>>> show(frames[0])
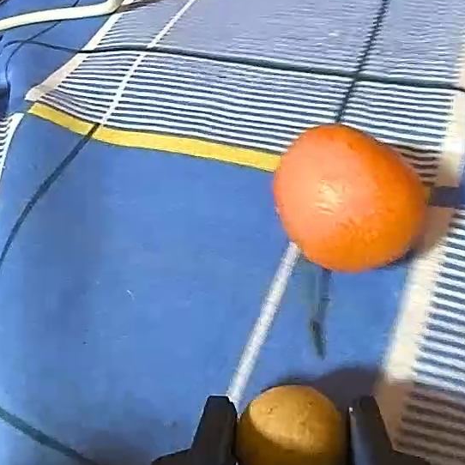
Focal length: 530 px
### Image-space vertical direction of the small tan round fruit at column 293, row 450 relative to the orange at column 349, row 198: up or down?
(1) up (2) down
(2) down

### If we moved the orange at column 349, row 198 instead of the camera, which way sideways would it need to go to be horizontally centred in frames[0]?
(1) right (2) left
(2) left

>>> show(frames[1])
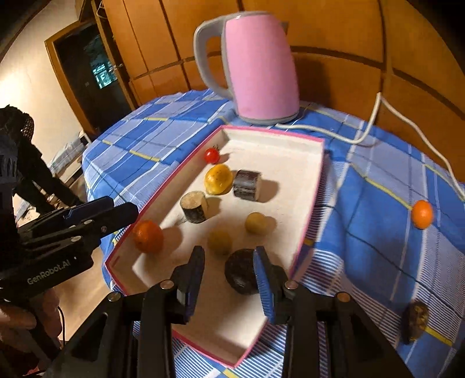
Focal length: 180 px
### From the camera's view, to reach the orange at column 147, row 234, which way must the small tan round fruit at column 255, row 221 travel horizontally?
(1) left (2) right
(1) left

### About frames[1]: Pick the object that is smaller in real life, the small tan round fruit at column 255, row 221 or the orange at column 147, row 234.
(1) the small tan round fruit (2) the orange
(1) the small tan round fruit

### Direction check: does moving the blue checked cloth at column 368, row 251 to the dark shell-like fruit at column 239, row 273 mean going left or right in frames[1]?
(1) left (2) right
(1) left

